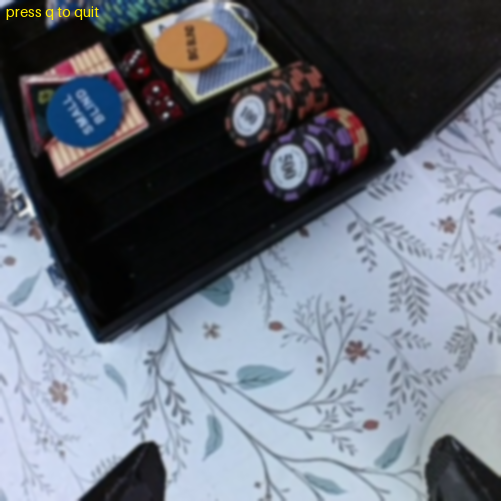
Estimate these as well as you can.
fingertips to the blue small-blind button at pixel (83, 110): 128 mm left / 80 mm up / 166 mm forward
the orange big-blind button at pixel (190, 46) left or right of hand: left
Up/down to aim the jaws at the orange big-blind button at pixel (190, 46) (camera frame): up
